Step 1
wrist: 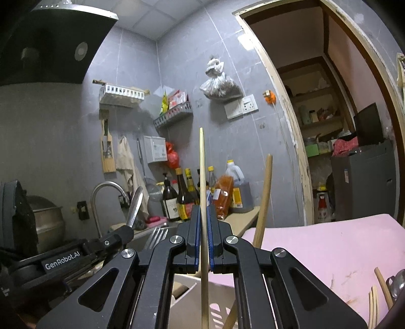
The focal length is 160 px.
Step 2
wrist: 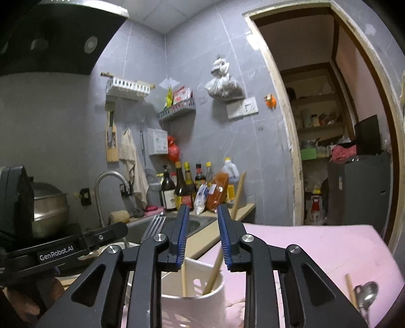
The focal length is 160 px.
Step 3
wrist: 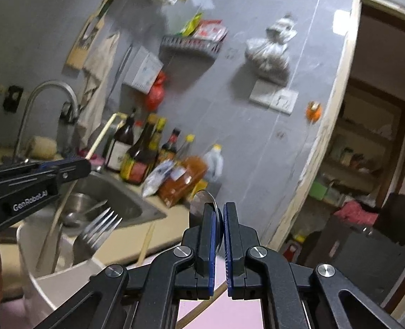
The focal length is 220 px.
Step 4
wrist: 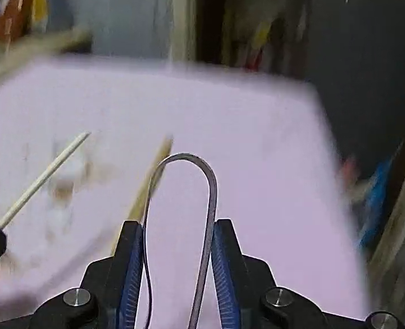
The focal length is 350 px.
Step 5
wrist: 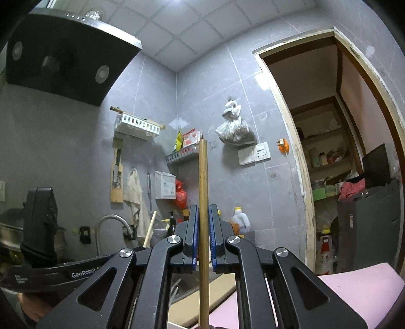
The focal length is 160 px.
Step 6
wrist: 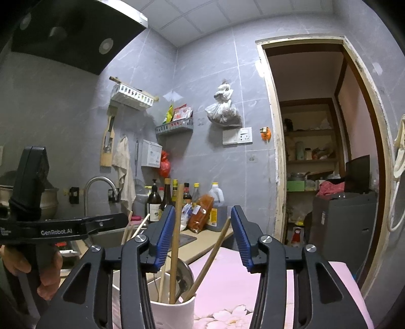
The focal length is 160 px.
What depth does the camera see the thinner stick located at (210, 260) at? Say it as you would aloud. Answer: Five inches.
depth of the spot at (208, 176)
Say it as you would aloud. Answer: Thirty-six inches.
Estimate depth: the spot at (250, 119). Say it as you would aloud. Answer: Thirty-one inches.
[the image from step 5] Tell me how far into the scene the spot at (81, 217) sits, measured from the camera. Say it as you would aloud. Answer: Twenty inches.
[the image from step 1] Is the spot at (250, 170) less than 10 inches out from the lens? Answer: No.
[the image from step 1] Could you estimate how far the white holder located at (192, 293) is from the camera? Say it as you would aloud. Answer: Four inches.
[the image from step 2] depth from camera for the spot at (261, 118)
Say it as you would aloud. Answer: Twenty-eight inches.
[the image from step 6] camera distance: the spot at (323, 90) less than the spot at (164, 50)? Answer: No.
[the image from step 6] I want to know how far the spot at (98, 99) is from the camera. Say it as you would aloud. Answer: Twenty-six inches.
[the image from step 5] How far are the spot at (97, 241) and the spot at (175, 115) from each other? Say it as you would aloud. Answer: Forty-one inches.
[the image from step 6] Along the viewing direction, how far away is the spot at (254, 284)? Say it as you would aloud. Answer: Eleven inches.
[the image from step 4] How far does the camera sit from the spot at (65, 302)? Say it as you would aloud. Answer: Three inches.
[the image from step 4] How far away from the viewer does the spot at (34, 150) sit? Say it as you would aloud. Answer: Thirteen inches.
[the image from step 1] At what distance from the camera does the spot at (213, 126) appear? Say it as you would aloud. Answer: Thirty-three inches.
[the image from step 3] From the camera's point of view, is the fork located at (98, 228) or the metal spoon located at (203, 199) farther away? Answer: The fork.
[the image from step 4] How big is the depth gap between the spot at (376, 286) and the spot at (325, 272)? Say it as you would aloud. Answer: Thirty-two inches.
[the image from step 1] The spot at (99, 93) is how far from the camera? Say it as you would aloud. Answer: Twenty-six inches.
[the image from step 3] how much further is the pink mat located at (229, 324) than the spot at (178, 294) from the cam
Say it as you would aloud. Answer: Nine inches.
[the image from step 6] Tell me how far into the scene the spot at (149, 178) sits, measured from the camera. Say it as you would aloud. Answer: Thirty-eight inches.
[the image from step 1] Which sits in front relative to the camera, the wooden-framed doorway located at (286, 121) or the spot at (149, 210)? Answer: The wooden-framed doorway located at (286, 121).
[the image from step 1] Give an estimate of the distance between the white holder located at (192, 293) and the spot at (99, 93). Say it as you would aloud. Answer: Thirty-eight inches.
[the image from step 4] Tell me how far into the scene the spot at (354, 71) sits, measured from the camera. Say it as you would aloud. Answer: Forty-four inches.
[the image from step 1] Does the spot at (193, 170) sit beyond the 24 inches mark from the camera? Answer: Yes.
